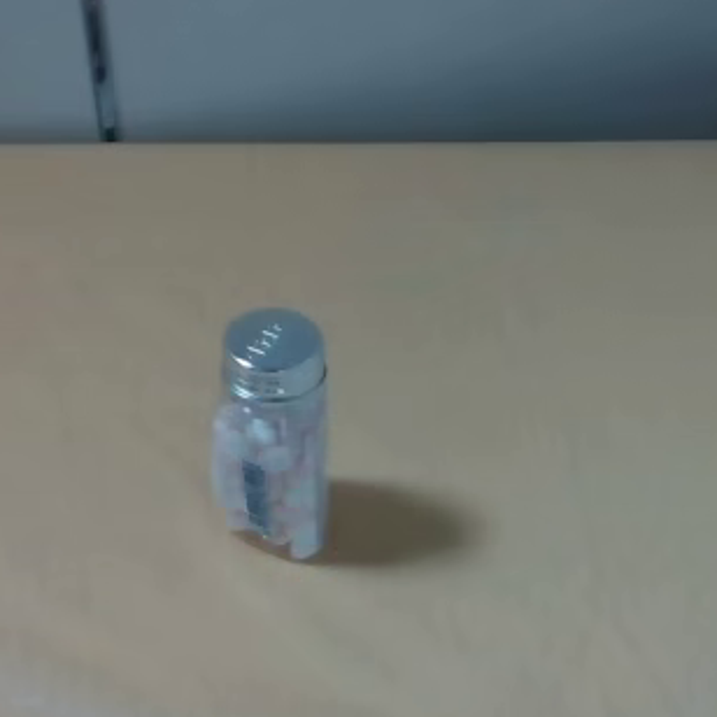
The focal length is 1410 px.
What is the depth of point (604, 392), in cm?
56.5
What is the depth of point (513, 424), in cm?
54.6
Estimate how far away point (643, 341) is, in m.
0.589
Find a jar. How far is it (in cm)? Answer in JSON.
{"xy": [273, 368], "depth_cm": 43.4}
